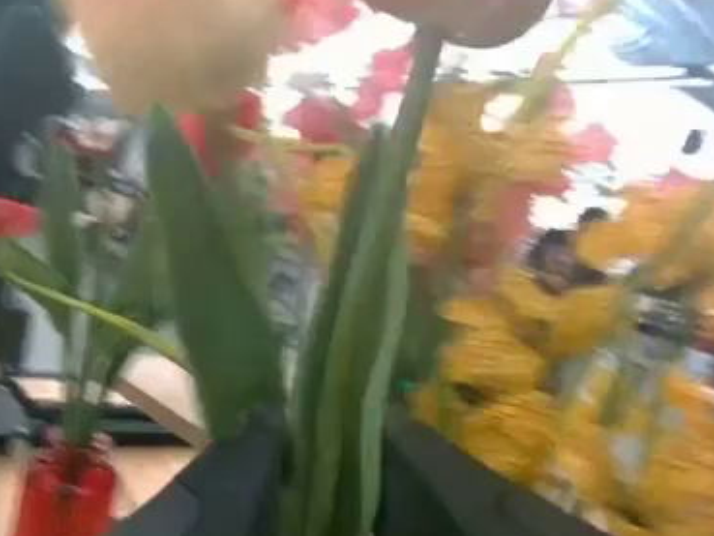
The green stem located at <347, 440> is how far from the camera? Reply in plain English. Around 3.6 inches.
